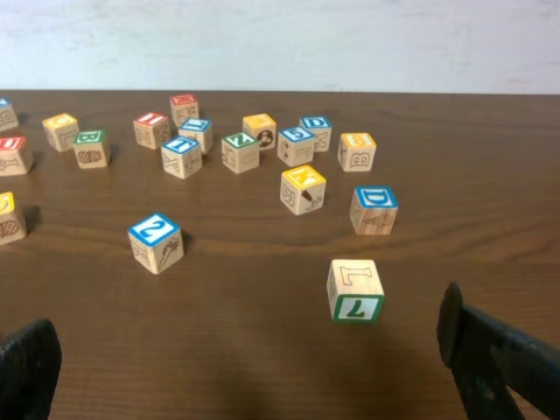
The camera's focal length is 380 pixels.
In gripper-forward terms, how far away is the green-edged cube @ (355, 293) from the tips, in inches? about 4.9 in
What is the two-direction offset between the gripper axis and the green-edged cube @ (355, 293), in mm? 70 mm right, 78 mm down
